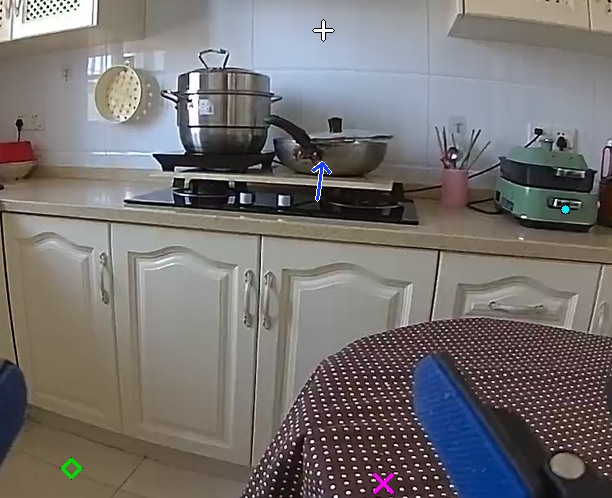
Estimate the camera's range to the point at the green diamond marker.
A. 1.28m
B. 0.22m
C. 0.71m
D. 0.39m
A.
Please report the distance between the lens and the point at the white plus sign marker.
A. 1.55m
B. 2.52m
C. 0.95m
A.
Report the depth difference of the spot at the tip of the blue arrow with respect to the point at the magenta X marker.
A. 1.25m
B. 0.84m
B.
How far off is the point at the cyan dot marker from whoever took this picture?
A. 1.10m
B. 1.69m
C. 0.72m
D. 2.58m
A.
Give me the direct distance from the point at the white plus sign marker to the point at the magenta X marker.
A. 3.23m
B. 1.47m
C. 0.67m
B.
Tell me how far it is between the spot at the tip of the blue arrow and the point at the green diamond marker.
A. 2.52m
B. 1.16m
B.
